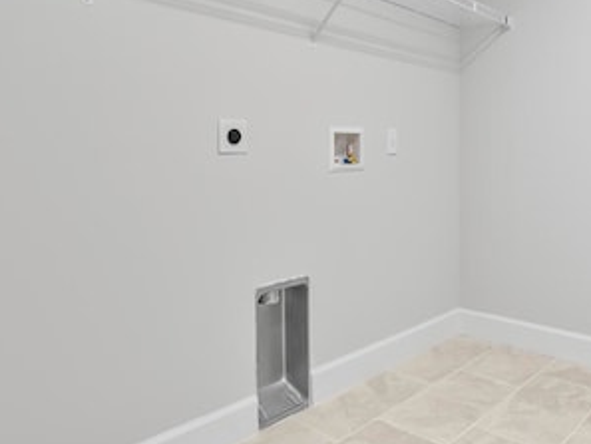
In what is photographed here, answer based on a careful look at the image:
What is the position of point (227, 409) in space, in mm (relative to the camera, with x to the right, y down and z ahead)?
(-209, 612, 1927)

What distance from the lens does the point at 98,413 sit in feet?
5.40

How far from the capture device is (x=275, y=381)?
2231mm

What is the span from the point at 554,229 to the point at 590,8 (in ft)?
3.43

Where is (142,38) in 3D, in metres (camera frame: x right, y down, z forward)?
(-0.44, -0.54, 1.62)

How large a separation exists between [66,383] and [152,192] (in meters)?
0.55

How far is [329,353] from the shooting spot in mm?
2258

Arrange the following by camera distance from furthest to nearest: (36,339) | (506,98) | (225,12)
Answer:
(506,98), (225,12), (36,339)

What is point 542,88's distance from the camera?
250cm

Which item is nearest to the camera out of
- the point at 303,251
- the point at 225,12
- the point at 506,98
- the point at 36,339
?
the point at 36,339

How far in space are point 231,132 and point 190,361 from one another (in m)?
0.74

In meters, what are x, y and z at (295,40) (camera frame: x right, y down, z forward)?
(0.01, -0.68, 2.01)

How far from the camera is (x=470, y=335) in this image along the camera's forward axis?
290 cm

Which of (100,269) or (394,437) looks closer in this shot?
(100,269)

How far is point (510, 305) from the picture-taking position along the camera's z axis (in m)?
2.74

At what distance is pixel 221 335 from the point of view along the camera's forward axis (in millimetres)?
1898

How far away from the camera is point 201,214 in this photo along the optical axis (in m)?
1.80

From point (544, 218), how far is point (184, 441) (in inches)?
73.0

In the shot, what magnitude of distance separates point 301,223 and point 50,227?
0.88 m

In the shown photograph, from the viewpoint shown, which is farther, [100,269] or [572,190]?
[572,190]

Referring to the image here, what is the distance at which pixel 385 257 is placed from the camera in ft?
8.13

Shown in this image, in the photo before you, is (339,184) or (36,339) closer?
(36,339)

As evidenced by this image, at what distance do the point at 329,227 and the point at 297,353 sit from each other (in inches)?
19.7
